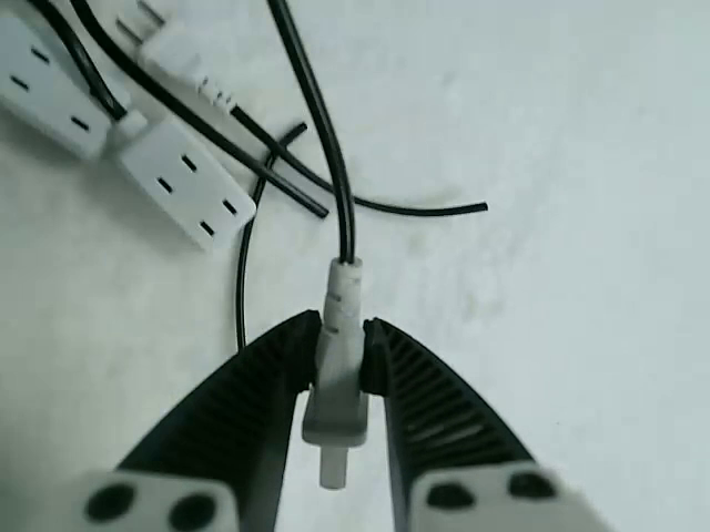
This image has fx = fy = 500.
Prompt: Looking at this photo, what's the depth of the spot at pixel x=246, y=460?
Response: The spot at pixel x=246, y=460 sits about 3.3 in away.

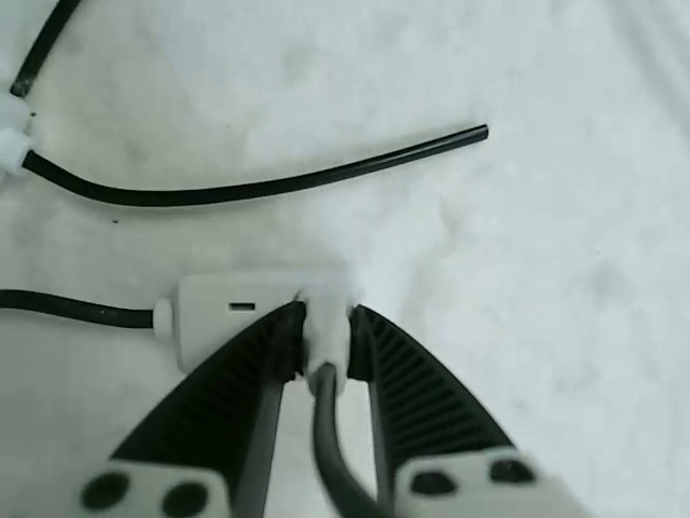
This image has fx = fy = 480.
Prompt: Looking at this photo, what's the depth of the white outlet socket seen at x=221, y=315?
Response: The white outlet socket seen at x=221, y=315 sits about 5.3 in away.

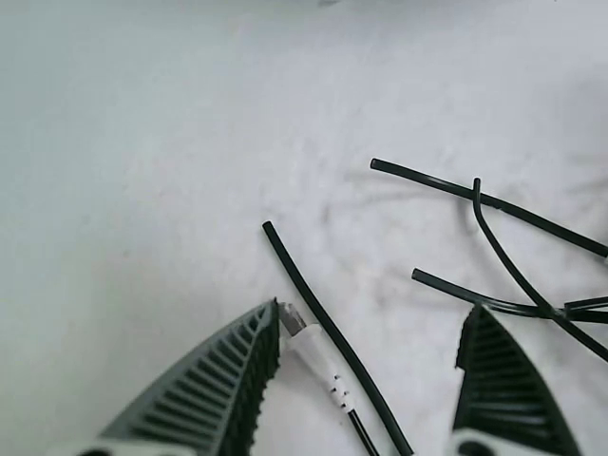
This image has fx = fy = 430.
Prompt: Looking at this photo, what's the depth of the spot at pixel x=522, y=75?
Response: The spot at pixel x=522, y=75 sits about 10.5 in away.

